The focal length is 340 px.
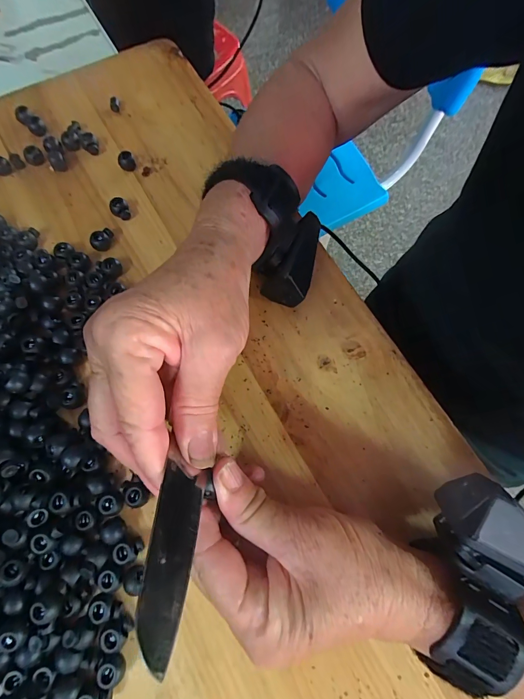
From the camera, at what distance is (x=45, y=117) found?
323 mm

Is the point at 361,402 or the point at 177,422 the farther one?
the point at 361,402

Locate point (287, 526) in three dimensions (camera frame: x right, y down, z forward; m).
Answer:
(0.011, 0.083, 0.155)

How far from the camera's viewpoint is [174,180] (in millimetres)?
310

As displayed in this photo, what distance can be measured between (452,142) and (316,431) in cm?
152.2

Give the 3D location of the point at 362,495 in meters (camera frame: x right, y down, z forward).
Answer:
(0.067, 0.099, 0.227)

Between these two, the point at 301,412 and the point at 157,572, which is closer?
the point at 157,572

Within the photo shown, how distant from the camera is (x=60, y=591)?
18.5 centimetres

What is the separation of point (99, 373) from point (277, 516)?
0.354 ft

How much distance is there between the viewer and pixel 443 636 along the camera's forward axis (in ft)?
0.500

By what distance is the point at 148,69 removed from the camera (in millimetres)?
352

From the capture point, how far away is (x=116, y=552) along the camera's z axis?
199 mm

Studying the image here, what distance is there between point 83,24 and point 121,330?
498 millimetres

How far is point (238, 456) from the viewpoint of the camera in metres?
0.233

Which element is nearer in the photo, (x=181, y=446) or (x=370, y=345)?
(x=181, y=446)

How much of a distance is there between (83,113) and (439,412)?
1.352 feet

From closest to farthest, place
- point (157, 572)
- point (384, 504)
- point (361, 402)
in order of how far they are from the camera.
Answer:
point (157, 572)
point (384, 504)
point (361, 402)

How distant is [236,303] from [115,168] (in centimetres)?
24.3

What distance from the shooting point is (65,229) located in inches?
11.30

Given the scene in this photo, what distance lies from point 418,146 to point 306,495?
0.723 metres

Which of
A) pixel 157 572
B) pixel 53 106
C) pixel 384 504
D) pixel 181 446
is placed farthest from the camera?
pixel 53 106

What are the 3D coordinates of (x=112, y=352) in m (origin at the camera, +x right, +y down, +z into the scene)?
(-0.062, 0.002, 0.136)

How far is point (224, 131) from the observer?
0.328 m
